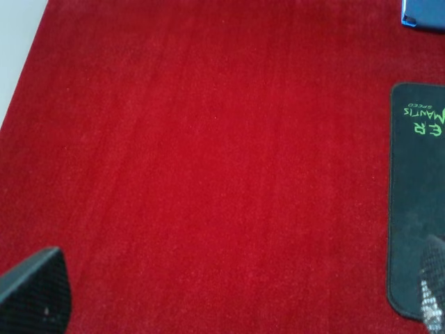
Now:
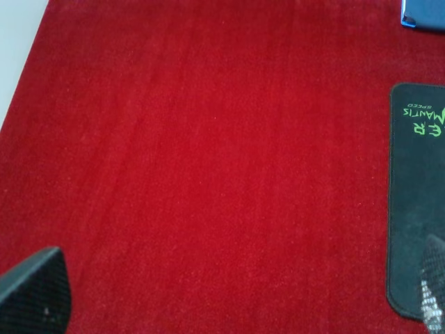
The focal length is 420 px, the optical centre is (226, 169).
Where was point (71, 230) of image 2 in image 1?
[71, 230]
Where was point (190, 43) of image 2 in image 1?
[190, 42]
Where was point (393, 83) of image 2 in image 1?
[393, 83]
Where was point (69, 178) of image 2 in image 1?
[69, 178]
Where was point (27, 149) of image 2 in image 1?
[27, 149]
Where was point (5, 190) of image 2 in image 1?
[4, 190]
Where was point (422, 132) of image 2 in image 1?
[422, 132]
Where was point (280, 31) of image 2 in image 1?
[280, 31]
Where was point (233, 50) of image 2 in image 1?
[234, 49]
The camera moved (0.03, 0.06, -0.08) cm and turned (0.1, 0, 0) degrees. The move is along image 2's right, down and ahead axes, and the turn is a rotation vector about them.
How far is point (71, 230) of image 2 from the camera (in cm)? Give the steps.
In image 1: (71, 230)
Lens distortion: small
With the camera's turn undone = (71, 230) rotated by (-0.1, 0, 0) degrees = (71, 231)
Shift in y = 231 - 230 = 1 px, too small to triangulate
Depth: about 37.3 cm
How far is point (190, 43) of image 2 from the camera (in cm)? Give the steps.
In image 1: (190, 42)
Lens distortion: small
With the camera's turn undone = (190, 42) rotated by (-0.1, 0, 0) degrees = (190, 43)
Shift in x = 190 - 190 = 0 px, too small to triangulate
Depth: about 49.3 cm
